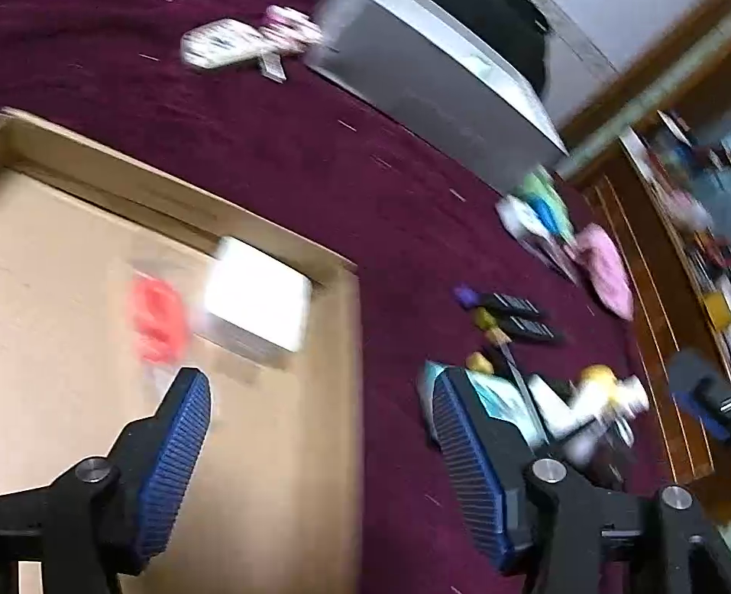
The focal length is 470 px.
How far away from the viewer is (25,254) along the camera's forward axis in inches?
6.63

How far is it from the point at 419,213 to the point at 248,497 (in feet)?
0.92

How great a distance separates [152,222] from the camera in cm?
21.4

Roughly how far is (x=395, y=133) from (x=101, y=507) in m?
0.43

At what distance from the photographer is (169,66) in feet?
0.94

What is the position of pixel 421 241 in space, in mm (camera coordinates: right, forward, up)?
(46, 381, 45)

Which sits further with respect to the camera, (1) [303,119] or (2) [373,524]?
(1) [303,119]

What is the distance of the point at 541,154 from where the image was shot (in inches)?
18.90

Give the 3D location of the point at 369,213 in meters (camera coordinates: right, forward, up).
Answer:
(0.003, 0.352, 0.063)

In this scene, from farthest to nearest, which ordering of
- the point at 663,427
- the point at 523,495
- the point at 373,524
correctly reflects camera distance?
the point at 663,427, the point at 373,524, the point at 523,495

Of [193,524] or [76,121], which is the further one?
[76,121]

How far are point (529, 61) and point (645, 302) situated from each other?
887 mm

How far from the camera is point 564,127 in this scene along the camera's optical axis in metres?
1.59

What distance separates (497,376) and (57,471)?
0.29m

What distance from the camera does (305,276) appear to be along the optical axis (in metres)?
0.25

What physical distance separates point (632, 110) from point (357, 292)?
1646 millimetres

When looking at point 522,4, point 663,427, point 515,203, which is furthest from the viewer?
point 522,4

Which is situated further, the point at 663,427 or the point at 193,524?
the point at 663,427

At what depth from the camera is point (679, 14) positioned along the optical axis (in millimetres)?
1350

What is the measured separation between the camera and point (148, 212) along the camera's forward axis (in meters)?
0.21

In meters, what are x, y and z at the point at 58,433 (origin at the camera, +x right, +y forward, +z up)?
(-0.117, 0.149, -0.056)

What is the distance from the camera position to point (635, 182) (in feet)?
4.07

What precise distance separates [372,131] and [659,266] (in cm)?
103.2
